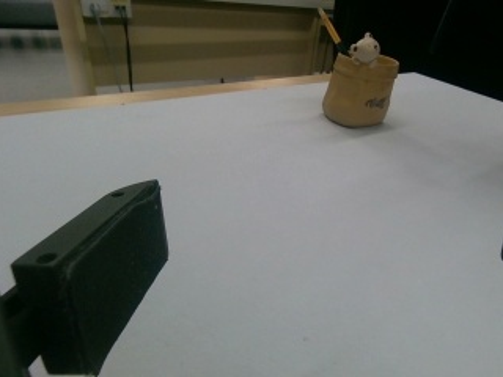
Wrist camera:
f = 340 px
the tan pen holder @ (356, 102) est. width:
7.4 centimeters
the tan pen holder @ (356, 102) z-depth:
40.1 centimeters
